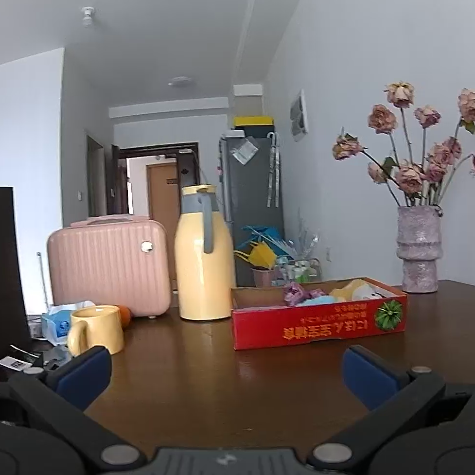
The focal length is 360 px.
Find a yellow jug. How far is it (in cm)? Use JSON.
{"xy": [204, 260], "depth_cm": 79.6}
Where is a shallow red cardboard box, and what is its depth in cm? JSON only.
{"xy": [321, 325], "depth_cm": 59.9}
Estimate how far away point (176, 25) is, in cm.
258.4
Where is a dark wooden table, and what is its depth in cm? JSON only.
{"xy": [220, 385], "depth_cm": 47.2}
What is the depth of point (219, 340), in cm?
66.6
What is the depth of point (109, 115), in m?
4.47
